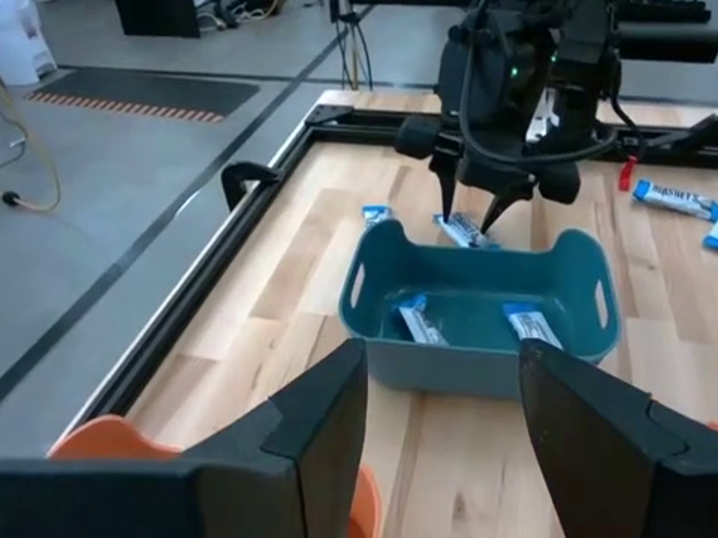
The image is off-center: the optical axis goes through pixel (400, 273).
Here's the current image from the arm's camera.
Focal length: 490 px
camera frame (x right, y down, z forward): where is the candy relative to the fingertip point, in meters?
(0.061, -0.066, 0.430)
